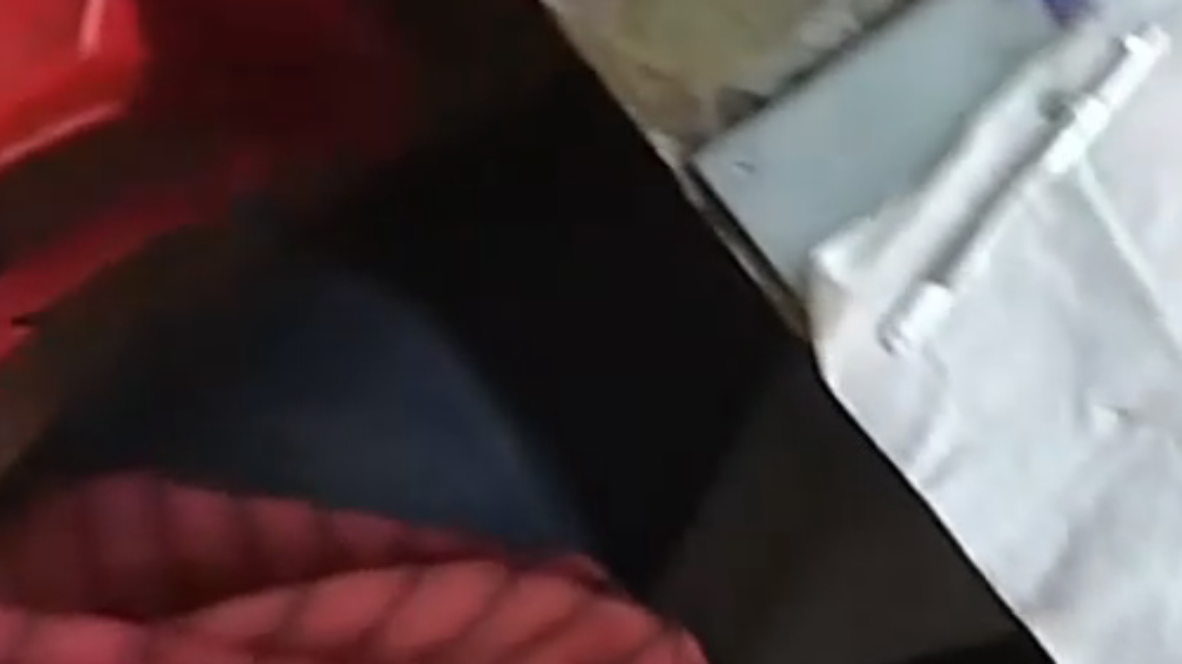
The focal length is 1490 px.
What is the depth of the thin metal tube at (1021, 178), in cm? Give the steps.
Opposite edges: (1160, 25), (889, 353)
True size ≈ 10.7 cm
Size in the image = √((1160 − 889)² + (353 − 25)²) = 425 px
Depth = focal length × true size ÷ size in the image = 1490 × 10.7 ÷ 425 = 37.5 cm
